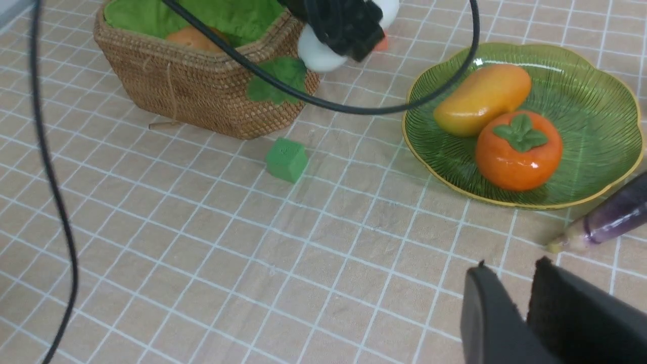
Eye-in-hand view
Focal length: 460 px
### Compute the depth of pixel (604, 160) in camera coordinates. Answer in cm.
50.0

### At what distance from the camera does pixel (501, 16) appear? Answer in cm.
69.0

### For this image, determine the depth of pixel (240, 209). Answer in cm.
53.9

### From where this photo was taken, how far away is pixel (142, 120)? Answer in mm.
656

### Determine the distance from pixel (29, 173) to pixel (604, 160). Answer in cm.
71.7

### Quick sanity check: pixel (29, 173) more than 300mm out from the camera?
yes

